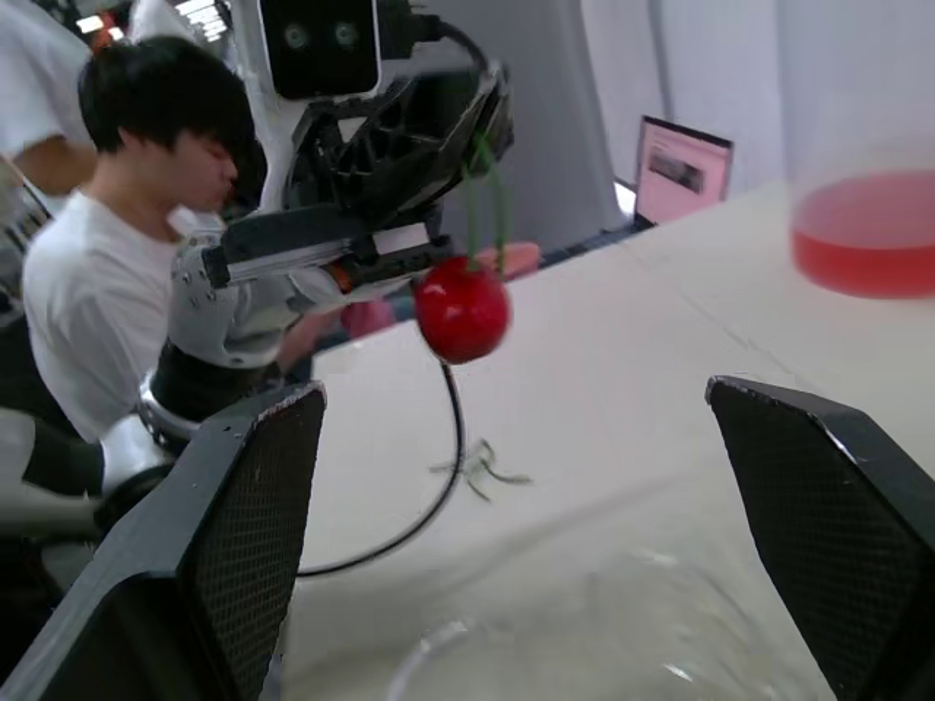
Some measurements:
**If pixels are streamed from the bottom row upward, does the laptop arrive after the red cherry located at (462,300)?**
Yes

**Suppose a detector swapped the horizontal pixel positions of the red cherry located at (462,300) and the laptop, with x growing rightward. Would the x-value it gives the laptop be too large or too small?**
Too small

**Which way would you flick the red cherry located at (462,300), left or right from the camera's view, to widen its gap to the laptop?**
Left

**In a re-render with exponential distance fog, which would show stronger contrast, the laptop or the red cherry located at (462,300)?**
The red cherry

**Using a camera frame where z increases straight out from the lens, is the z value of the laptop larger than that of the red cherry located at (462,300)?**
Yes

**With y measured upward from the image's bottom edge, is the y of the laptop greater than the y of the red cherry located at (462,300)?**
Yes

